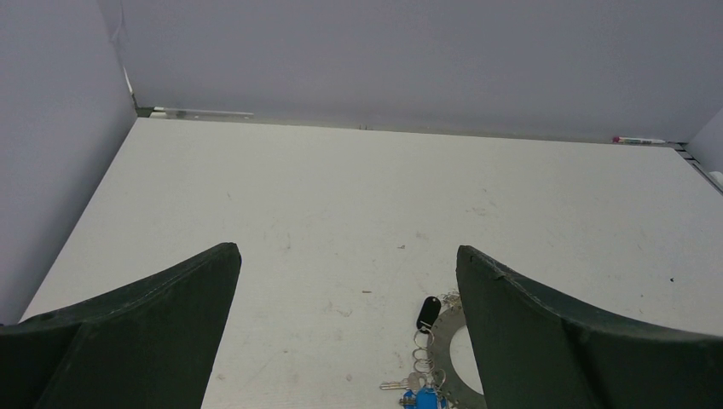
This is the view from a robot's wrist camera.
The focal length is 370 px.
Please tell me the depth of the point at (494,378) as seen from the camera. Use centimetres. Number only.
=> 10.6
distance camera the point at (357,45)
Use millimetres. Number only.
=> 643
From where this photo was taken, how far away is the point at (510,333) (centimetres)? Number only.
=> 9.6
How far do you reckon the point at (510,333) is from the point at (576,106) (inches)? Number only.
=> 32.6
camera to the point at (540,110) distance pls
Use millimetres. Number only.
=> 770
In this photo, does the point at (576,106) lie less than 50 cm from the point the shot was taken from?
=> no
